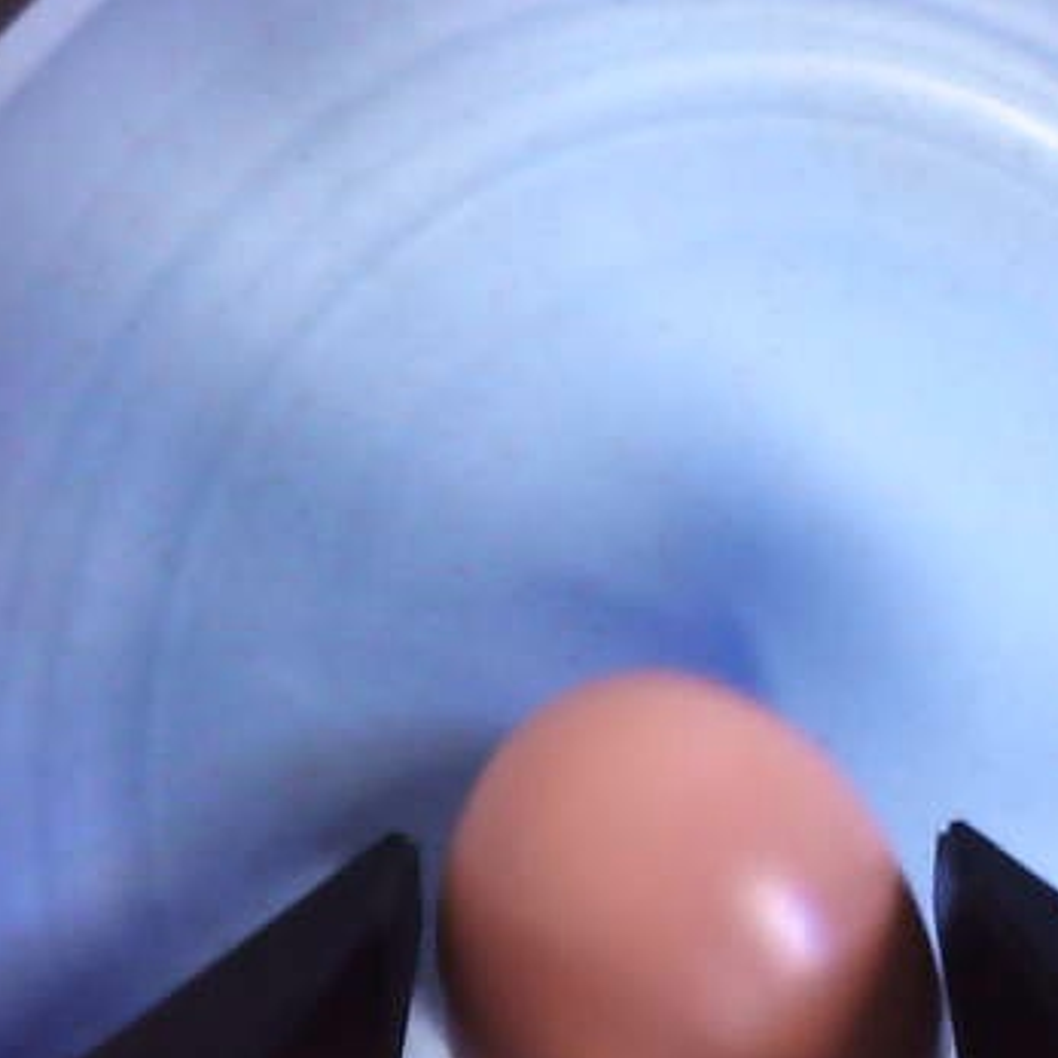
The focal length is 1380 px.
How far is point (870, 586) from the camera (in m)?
0.17
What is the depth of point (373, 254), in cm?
15.9
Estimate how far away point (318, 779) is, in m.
0.15
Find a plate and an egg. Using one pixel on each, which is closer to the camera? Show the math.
Plate: at (532, 245), depth ≈ 16.5 cm
Egg: at (696, 1004), depth ≈ 10.8 cm
Comparison: 10.8 < 16.5
Answer: egg
